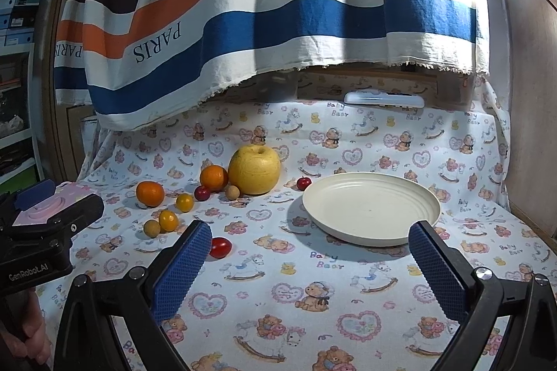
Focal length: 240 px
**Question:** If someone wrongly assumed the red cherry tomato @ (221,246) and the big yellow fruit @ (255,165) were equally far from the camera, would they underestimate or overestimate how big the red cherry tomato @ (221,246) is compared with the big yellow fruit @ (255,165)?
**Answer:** Overestimate.

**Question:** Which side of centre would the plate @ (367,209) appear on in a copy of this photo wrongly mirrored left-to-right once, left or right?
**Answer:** Left.

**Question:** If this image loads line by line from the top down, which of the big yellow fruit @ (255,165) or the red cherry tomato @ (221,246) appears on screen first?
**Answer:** The big yellow fruit.

